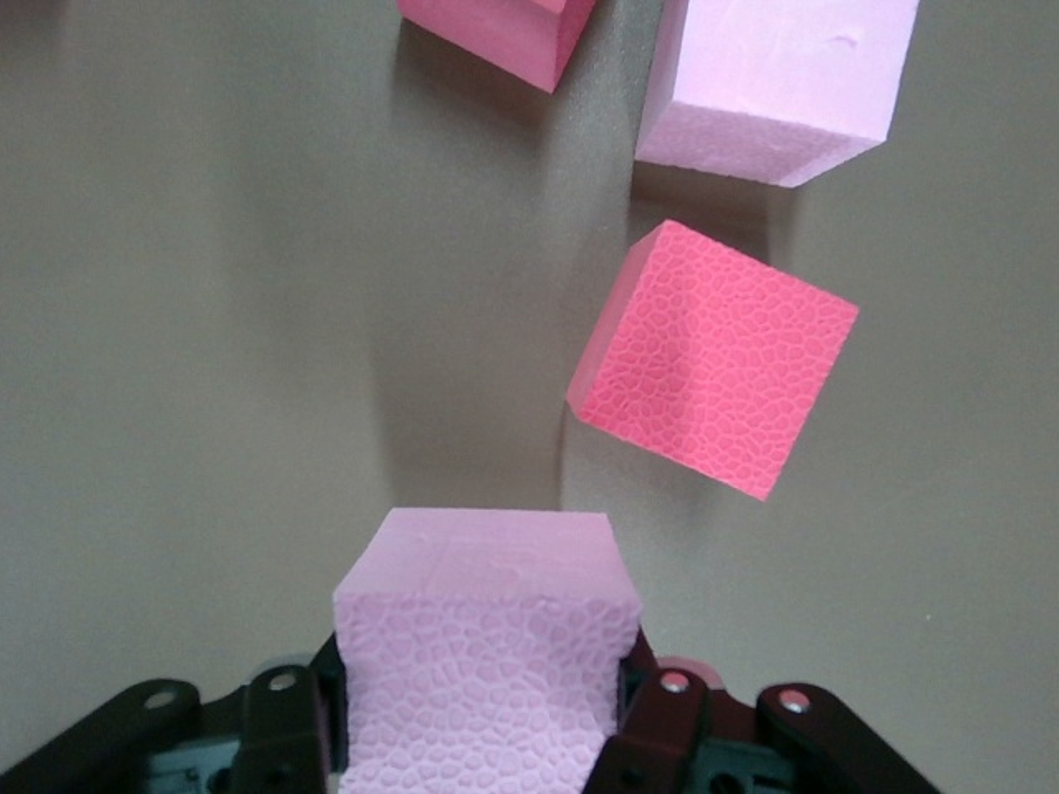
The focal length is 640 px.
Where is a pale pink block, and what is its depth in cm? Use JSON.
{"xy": [487, 624], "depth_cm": 12.4}
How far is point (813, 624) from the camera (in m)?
0.251
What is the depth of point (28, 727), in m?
0.253
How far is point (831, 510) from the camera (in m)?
0.246
